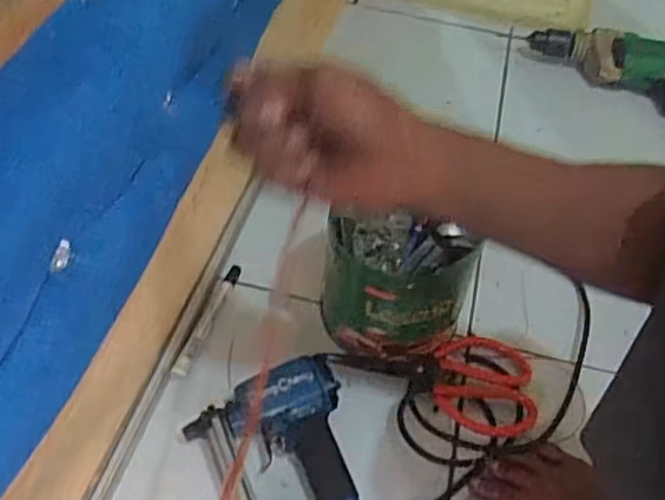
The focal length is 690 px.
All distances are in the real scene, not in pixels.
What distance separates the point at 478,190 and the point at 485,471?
1.050ft

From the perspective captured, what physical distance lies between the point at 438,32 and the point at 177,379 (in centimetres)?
67.1

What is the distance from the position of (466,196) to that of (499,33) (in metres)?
0.719

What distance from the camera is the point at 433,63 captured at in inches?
39.64

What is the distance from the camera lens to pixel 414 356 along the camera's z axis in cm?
68.3

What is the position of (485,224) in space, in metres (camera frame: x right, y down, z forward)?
(0.095, -0.016, 0.423)

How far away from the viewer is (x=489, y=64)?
3.300 ft

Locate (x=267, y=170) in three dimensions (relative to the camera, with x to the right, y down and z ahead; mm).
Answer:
(-39, -48, 410)

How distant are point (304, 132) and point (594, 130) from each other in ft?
2.071

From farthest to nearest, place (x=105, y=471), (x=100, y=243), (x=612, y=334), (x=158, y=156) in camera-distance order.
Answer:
(x=612, y=334), (x=105, y=471), (x=158, y=156), (x=100, y=243)

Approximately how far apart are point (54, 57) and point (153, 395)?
1.095 feet

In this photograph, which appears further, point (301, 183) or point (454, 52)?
point (454, 52)

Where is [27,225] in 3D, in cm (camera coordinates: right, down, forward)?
(-18.5, -1.5, 42.0)

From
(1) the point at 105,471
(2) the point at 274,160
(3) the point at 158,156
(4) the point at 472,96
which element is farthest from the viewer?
(4) the point at 472,96

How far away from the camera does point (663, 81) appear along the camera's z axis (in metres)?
0.909

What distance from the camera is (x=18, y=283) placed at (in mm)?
409

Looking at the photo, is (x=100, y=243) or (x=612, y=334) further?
(x=612, y=334)

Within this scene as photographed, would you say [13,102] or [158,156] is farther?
[158,156]

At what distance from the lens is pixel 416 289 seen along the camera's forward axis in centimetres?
60.5

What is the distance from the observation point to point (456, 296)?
64.2cm

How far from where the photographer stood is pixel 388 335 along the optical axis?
653 millimetres

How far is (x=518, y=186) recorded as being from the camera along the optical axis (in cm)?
41.2

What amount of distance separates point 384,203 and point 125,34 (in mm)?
243
